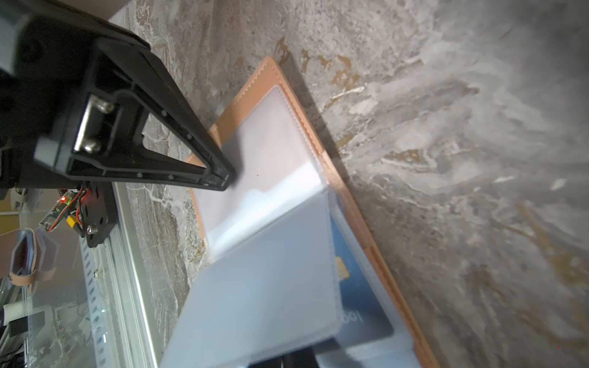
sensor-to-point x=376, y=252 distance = 9.0 centimetres
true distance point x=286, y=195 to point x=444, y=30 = 9.0 centimetres
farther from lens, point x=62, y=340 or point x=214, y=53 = point x=62, y=340
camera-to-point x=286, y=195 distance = 10.7 centimetres
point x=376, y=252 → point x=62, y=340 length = 47.8 centimetres
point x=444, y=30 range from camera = 8.6 centimetres
